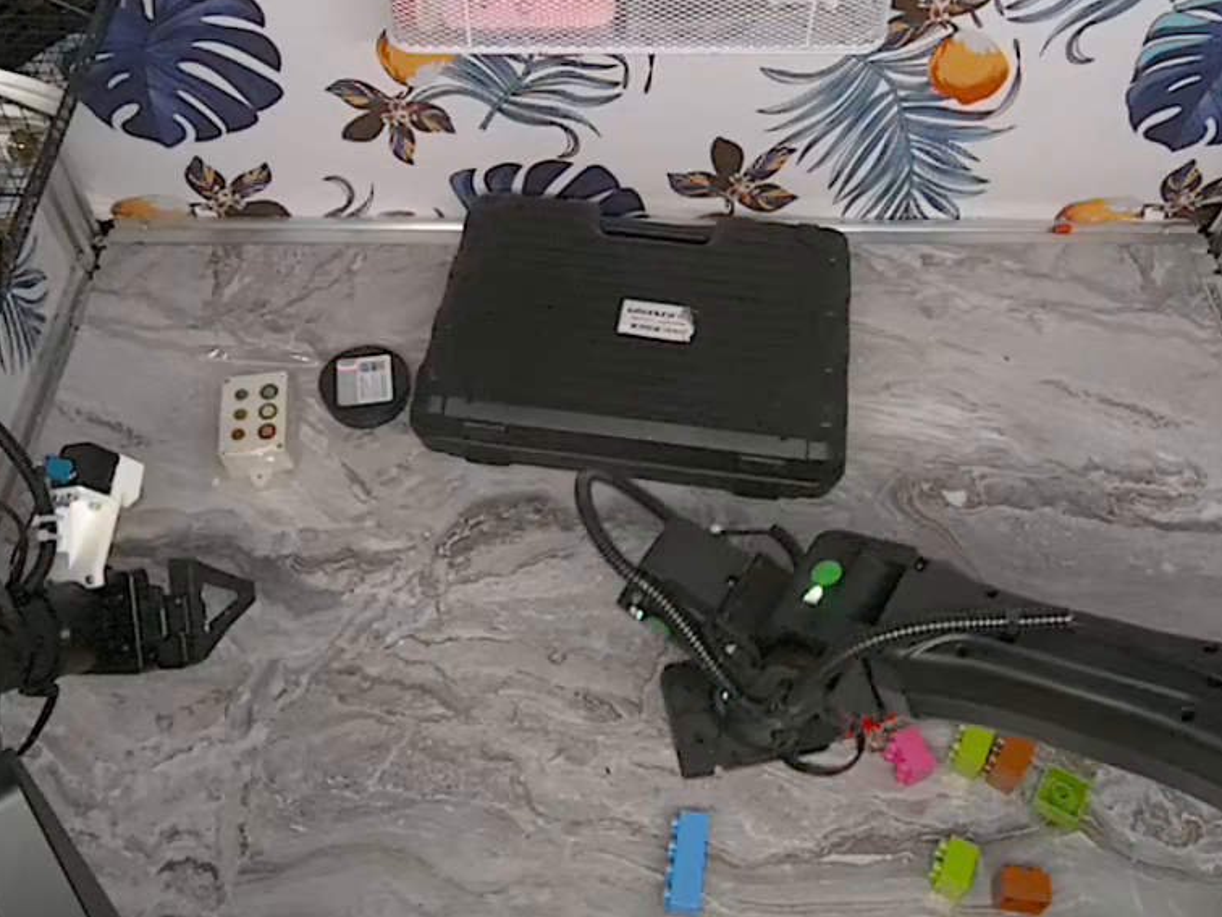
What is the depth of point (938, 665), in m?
0.539
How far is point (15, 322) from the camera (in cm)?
116.0
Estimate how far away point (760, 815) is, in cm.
87.3
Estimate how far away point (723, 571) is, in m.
0.646
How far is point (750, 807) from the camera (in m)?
0.876
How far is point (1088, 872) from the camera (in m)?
0.846
